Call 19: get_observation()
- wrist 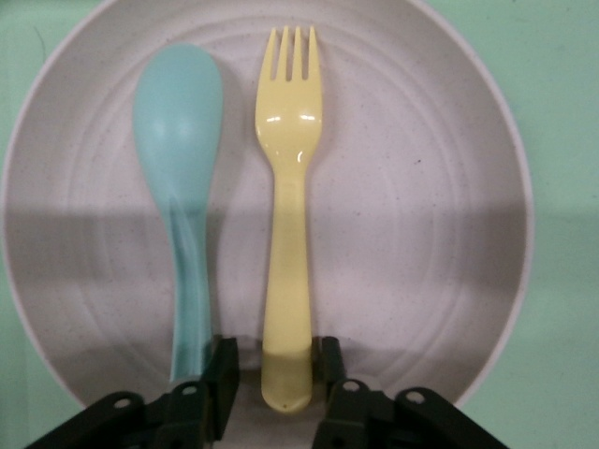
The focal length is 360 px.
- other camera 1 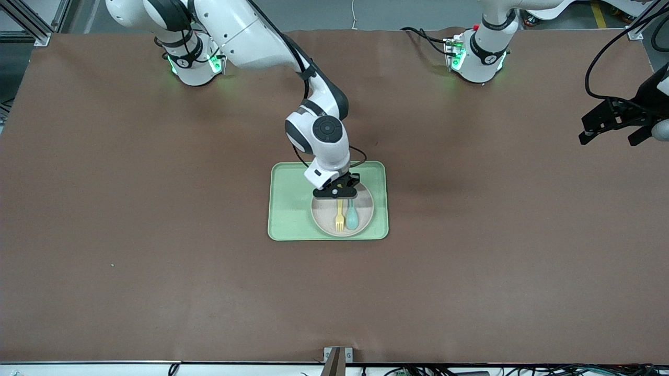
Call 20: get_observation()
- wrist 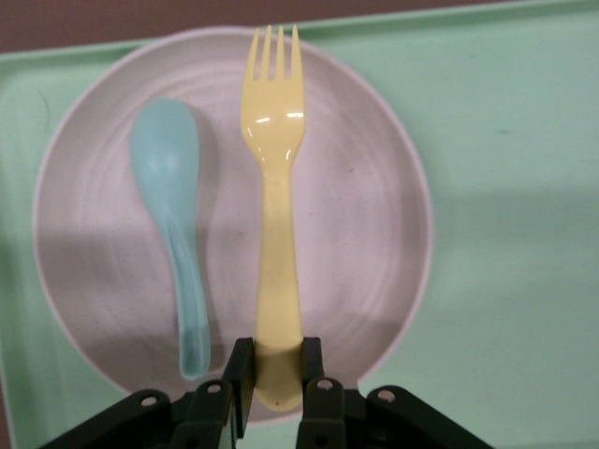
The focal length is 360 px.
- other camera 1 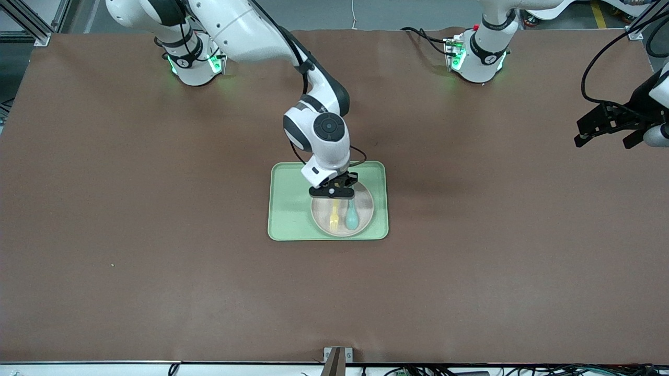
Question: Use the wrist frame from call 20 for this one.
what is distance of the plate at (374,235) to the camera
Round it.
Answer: 0.20 metres

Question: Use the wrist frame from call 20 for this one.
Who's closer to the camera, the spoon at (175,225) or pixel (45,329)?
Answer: The spoon at (175,225)

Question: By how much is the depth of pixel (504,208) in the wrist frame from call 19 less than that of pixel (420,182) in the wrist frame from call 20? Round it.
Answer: 0.06 metres

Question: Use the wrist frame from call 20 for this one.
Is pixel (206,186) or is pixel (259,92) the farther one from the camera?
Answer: Pixel (206,186)

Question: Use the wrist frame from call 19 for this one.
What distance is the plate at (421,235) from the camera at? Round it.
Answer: 0.15 metres

